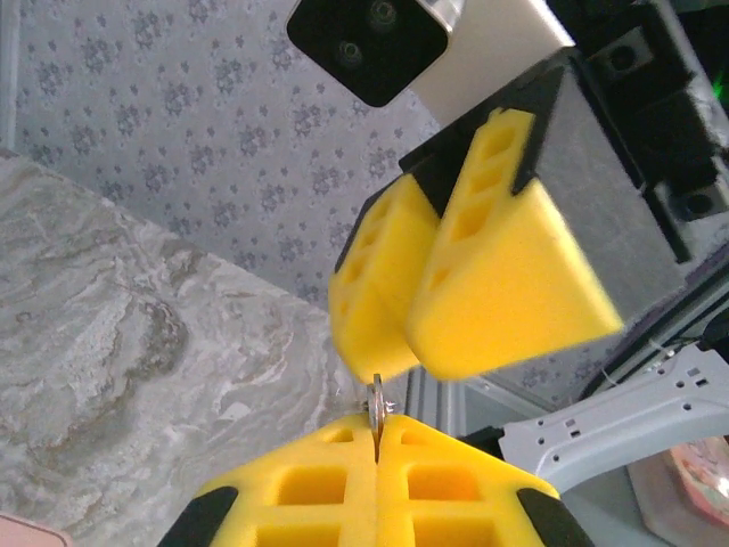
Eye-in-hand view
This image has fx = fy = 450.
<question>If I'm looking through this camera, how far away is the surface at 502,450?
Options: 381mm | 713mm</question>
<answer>381mm</answer>
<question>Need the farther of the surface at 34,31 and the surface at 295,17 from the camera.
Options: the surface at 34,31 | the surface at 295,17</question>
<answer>the surface at 34,31</answer>
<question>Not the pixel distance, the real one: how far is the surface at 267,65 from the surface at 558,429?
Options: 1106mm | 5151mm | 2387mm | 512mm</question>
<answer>512mm</answer>
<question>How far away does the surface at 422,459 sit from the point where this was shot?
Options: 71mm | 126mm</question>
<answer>71mm</answer>
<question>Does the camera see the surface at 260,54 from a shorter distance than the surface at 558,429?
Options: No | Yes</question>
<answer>No</answer>
